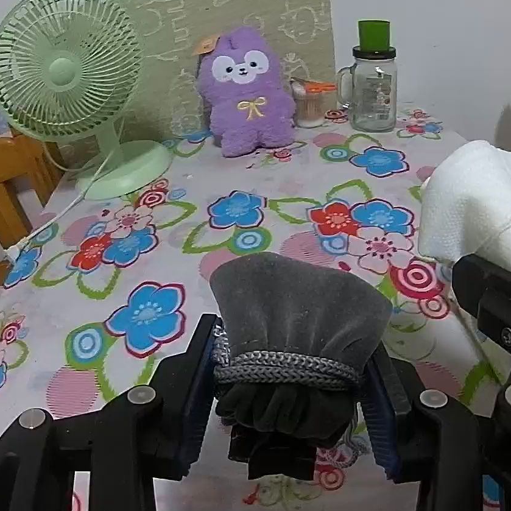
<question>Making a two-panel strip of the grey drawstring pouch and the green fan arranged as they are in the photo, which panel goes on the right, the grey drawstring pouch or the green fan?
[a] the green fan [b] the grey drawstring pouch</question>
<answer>b</answer>
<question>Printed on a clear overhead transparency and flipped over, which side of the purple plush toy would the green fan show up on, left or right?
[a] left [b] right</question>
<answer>b</answer>
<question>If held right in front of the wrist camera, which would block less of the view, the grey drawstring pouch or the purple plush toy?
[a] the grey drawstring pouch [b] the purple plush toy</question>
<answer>a</answer>
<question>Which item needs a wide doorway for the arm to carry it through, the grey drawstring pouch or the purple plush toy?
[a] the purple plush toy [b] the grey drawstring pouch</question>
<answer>a</answer>
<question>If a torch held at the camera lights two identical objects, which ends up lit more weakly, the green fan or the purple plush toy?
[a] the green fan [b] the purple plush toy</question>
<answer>b</answer>
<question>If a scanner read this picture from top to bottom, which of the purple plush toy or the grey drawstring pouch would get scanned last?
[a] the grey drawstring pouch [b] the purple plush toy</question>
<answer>a</answer>
